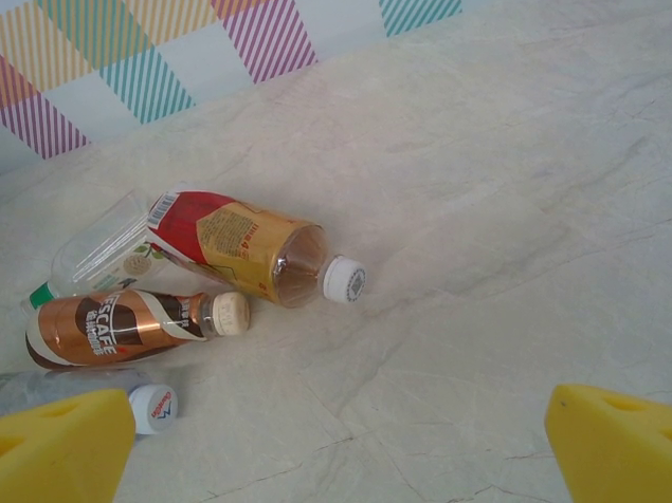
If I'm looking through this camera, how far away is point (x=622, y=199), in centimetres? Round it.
I'd say 28 centimetres.
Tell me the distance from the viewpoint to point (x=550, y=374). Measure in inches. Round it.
About 9 inches from the camera.
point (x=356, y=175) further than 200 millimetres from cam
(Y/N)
Y.
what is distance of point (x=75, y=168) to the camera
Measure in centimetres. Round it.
I'd estimate 55 centimetres.
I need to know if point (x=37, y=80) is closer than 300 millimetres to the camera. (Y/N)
N.
